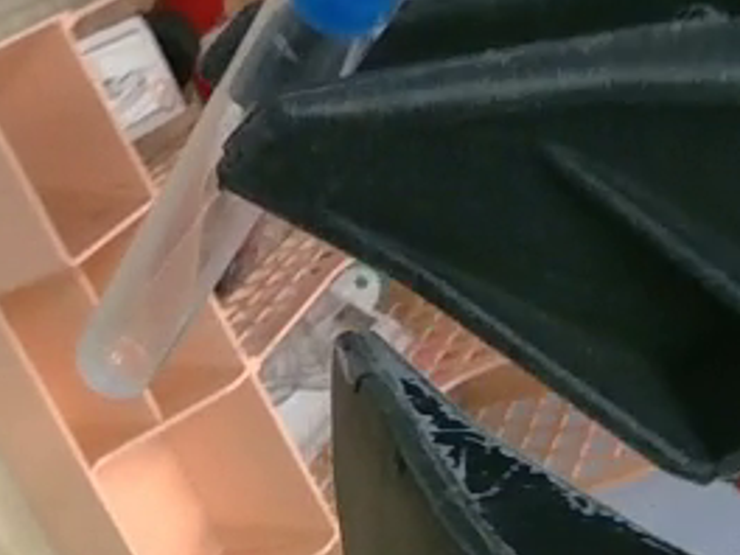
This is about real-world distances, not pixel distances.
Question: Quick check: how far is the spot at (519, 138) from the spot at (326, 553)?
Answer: 405 mm.

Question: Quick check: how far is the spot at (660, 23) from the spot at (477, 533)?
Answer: 84 mm.

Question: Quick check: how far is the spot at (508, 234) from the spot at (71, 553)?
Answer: 395 mm.

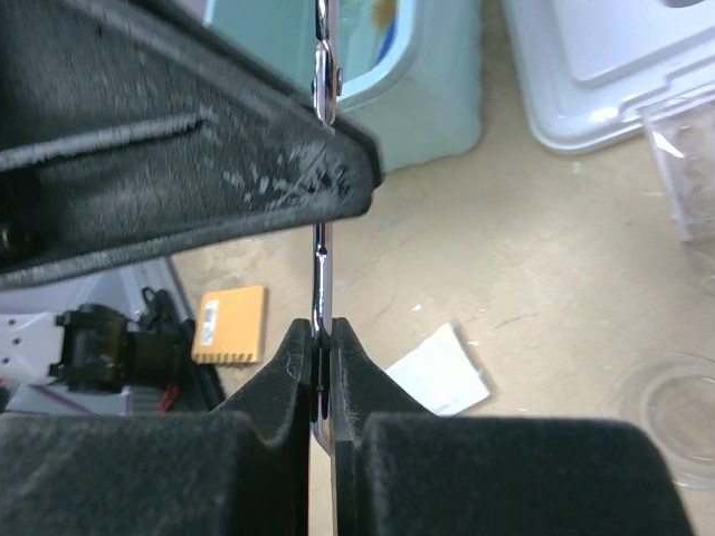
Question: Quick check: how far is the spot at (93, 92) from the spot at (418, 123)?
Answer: 269 mm.

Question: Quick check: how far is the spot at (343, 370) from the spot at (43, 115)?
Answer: 75 mm.

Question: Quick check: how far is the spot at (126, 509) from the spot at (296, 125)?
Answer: 72 mm.

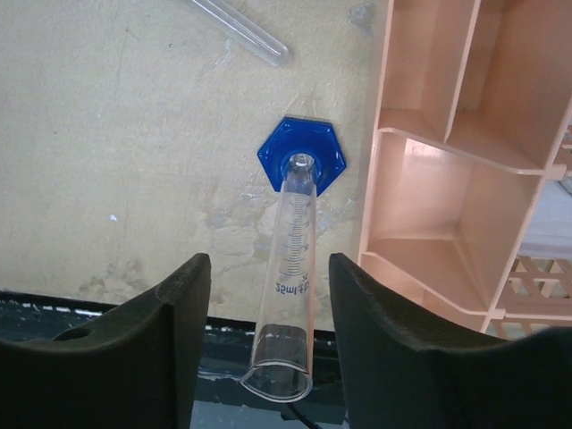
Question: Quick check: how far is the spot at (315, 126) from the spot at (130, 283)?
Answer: 211 mm.

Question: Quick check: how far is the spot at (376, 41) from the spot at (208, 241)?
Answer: 182 mm.

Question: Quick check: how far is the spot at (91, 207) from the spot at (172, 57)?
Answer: 135 mm.

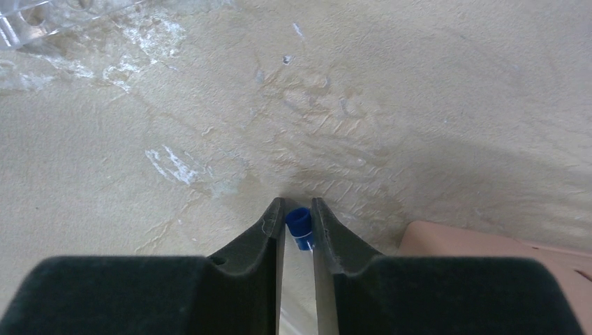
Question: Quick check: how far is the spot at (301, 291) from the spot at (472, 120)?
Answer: 127 mm.

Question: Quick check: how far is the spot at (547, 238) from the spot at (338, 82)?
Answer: 152 mm.

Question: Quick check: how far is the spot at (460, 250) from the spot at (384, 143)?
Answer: 63 mm.

